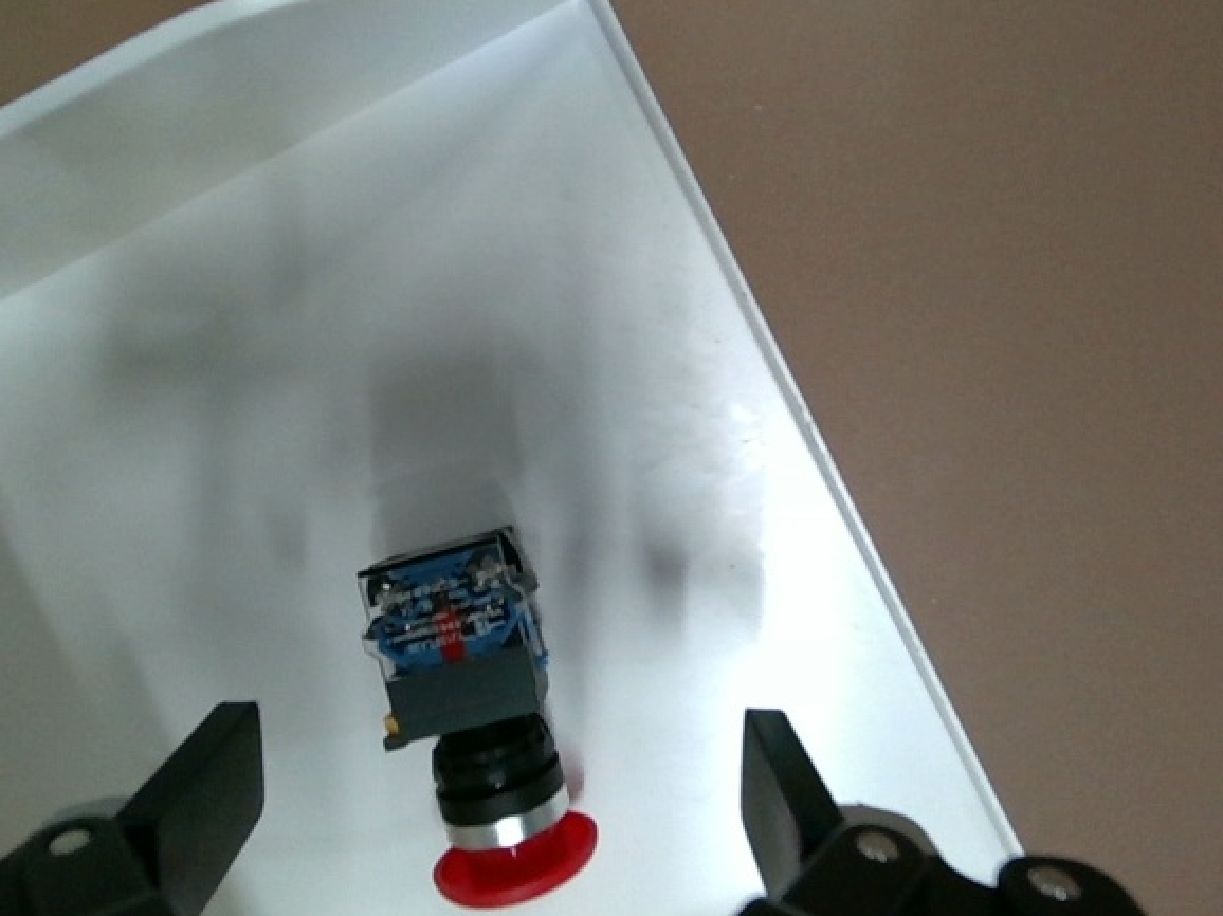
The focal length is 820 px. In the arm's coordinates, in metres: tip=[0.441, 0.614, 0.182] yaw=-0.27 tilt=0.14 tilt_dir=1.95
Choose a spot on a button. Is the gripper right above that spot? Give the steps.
Button: at (464, 724)
Where the gripper would land: (520, 699)
Error right in the picture ≈ -0.013 m
Error up in the picture ≈ -0.006 m
Picture right, in the arm's axes = (cos(yaw), sin(yaw)) = (cos(-0.27), sin(-0.27)) = (0.964, -0.267)
Picture up, in the arm's axes = (-sin(yaw), cos(yaw)) = (0.267, 0.964)
Move = error right · picture right + error up · picture up = -0.013 · (0.964, -0.267) + (-0.006) · (0.267, 0.964) = (-0.014, -0.002) m
Goal = tip + move = (0.441, 0.614) + (-0.014, -0.002) = (0.427, 0.612) m
Length of the move = √((-0.014)² + (-0.002)²) = 0.014 m
Lined up (within 0.02 m)? 0.014 < 0.02, so yes
